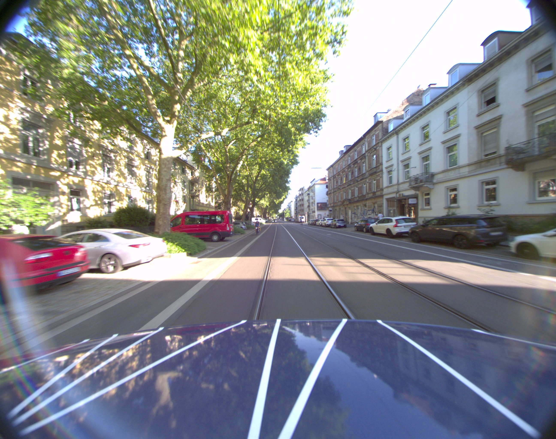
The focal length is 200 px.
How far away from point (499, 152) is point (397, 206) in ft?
37.5

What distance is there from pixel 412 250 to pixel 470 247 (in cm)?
356

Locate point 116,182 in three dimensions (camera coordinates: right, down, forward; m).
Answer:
(-17.03, -4.14, 20.48)

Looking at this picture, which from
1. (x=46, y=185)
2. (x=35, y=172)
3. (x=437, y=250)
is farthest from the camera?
(x=46, y=185)

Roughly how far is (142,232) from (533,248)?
83.9ft

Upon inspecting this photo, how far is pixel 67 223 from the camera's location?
14.8 metres

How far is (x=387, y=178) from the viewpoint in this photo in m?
26.6

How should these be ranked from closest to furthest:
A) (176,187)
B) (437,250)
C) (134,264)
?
(134,264)
(437,250)
(176,187)

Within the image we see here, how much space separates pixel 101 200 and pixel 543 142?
3232 centimetres

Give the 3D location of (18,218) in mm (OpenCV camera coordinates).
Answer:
(-12506, -128, 9355)

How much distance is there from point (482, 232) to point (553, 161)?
6832 mm

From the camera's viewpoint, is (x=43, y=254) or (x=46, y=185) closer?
(x=43, y=254)

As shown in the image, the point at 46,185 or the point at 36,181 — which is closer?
the point at 36,181

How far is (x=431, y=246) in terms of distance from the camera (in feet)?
37.5

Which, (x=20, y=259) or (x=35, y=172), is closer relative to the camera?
(x=20, y=259)

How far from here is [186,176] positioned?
1465 inches

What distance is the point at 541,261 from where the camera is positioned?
23.7 ft

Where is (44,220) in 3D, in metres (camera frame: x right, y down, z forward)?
(-12.46, -0.04, 10.35)

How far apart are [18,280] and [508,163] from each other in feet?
71.6

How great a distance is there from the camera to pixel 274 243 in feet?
44.7

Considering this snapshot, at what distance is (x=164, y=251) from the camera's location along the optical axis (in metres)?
7.60

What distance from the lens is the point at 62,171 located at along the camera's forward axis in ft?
47.3

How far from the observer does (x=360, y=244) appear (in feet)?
37.4
